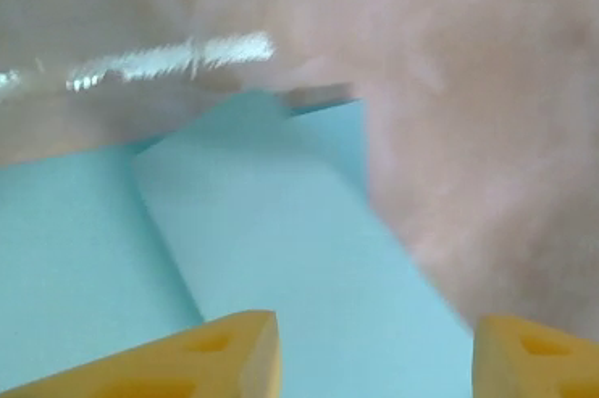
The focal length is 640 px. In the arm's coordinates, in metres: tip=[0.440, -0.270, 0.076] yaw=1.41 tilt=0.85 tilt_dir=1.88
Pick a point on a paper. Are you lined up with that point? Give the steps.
Paper: at (265, 228)
Spot straight below the gripper: (178, 250)
Offset right in the picture ~ 0.023 m
Offset up in the picture ~ 0.001 m
Picture right, in the arm's axes = (cos(yaw), sin(yaw)) = (cos(1.41), sin(1.41)) = (0.160, 0.987)
Picture up, in the arm's axes = (-sin(yaw), cos(yaw)) = (-0.987, 0.160)
Move = offset right * picture right + offset up * picture up = 0.023 * (0.160, 0.987) + 0.001 * (-0.987, 0.160) = (0.003, 0.023) m
Goal = tip + move = (0.440, -0.270) + (0.003, 0.023) = (0.443, -0.247) m
Length of the move = sqrt(0.003**2 + 0.023**2) = 0.023 m
Lined up (within 0.02 m)? 0.023 >= 0.02, so no
